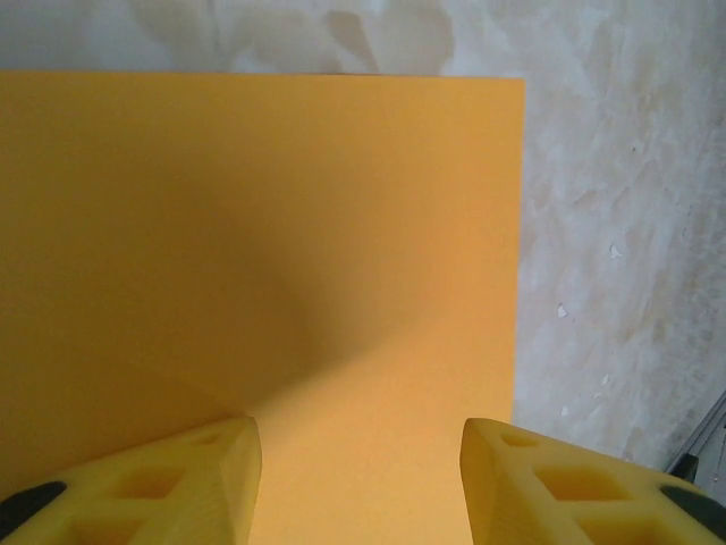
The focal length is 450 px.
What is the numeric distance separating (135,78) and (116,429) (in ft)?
0.187

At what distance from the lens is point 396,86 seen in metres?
0.102

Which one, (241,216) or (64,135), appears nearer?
(64,135)

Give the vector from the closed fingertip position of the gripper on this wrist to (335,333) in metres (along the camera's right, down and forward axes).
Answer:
(-0.006, -0.021, 0.010)

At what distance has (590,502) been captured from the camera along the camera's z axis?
0.199 feet

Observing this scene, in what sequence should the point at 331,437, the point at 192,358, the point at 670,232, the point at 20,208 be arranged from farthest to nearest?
the point at 670,232
the point at 331,437
the point at 192,358
the point at 20,208

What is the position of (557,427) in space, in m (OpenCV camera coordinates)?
(0.094, 0.070, 0.206)

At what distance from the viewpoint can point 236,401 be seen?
0.294 feet

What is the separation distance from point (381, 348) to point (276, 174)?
53mm

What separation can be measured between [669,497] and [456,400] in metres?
0.082

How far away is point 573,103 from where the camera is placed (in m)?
0.157

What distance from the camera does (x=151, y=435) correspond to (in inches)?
3.13

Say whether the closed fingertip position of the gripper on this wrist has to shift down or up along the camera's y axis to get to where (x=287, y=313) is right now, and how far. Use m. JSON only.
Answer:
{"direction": "up", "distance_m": 0.026}

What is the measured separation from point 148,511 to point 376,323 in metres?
0.065

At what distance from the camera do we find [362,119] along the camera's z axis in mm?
97

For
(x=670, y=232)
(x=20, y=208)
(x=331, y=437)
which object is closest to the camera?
(x=20, y=208)

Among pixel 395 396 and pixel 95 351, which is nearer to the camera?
pixel 95 351

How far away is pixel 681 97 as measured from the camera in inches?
9.05

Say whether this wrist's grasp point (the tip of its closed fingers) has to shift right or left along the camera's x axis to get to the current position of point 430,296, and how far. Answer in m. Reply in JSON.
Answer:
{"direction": "right", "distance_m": 0.020}

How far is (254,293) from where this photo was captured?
0.288 feet

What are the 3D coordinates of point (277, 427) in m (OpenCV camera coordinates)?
(-0.017, 0.033, 0.098)

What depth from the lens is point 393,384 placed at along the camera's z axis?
0.397 feet

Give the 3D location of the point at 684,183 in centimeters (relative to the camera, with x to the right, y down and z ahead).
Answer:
(19.7, -5.6, 26.4)

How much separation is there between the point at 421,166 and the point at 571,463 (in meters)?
0.073

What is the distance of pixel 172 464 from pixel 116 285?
0.030 m

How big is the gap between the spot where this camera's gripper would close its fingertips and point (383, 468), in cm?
3.9

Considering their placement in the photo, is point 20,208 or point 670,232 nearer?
point 20,208
